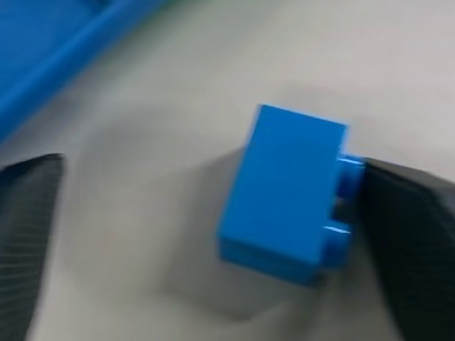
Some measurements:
In real life, the block is about 3.3cm long.
A grasp on the block requires a jaw opening of about 2.0cm.
